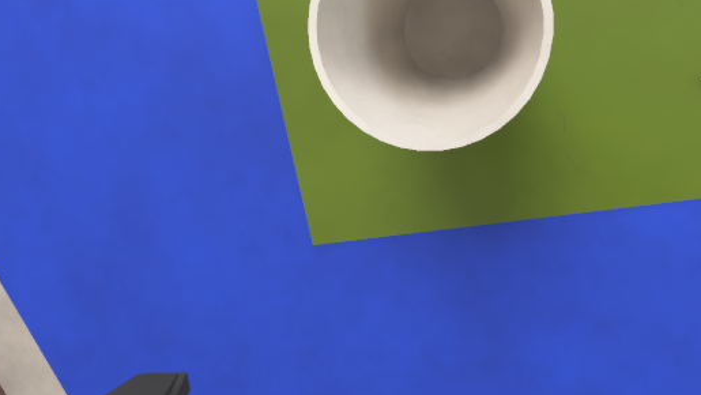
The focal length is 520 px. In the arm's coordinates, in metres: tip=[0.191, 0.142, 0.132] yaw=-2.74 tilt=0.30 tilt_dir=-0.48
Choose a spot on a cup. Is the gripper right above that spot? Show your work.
Cup: pixel (430, 25)
Spot straight below the gripper: (483, 145)
Offset right in the image ≈ -0.031 m
Offset up in the image ≈ 0.065 m
Image right, in the arm's axes = (cos(yaw), sin(yaw)) = (cos(-2.74), sin(-2.74)) = (-0.920, -0.391)
Image up, in the arm's axes = (-sin(yaw), cos(yaw)) = (0.391, -0.920)
Move = offset right * image right + offset up * image up = -0.031 * (-0.920, -0.391) + 0.065 * (0.391, -0.920) = (0.054, -0.048) m
Goal = tip + move = (0.191, 0.142) + (0.054, -0.048) = (0.245, 0.094) m
Distance to move = sqrt(0.054^2 + (-0.048)^2) = 0.072 m
Lined up (within 0.02 m)? 0.072 >= 0.02, so no
